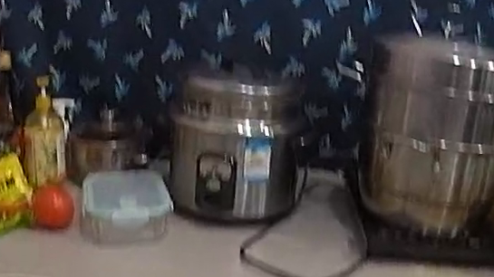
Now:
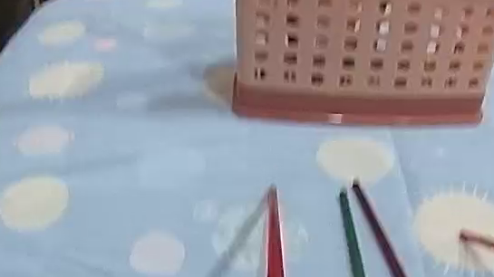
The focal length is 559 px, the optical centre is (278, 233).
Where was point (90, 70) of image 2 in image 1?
out of view
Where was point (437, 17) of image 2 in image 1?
out of view
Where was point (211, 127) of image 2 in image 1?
out of view
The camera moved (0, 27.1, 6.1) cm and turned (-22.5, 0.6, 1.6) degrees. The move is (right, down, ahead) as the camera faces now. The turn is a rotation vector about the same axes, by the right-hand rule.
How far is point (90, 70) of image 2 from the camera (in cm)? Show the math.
Match in image 1: out of view, so can't triangulate
Estimated depth ≈ 42.1 cm
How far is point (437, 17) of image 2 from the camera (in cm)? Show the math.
Match in image 1: out of view, so can't triangulate
Estimated depth ≈ 32.6 cm
